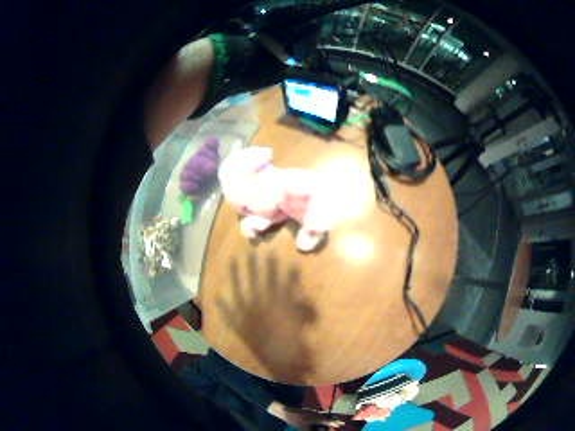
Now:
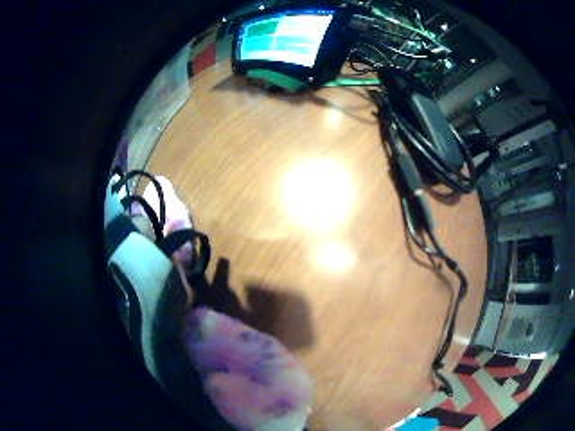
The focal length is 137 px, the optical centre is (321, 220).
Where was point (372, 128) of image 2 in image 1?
[364, 150]
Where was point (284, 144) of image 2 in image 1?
[325, 162]
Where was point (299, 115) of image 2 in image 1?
[330, 148]
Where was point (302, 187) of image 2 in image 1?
[333, 179]
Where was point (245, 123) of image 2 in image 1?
[307, 151]
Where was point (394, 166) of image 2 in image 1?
[373, 168]
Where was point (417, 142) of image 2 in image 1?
[385, 156]
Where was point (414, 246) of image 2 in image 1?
[381, 204]
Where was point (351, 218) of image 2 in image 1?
[350, 189]
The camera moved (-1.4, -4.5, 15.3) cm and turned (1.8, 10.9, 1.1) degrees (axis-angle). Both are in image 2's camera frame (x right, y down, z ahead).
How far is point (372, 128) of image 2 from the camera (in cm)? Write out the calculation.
Match in image 1: (364, 150)
Lens distortion: too large to triangulate
Depth by eye: about 10.9 cm
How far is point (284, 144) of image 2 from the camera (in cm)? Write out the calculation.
Match in image 1: (325, 162)
Lens distortion: too large to triangulate
Depth by eye: about 8.5 cm
